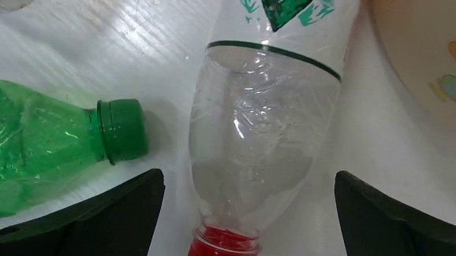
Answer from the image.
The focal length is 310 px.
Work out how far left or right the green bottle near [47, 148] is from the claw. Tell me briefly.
86 millimetres left.

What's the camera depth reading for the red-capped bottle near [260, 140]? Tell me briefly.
About 125 millimetres.

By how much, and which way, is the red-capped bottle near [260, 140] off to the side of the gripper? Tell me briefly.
6 millimetres right, approximately.

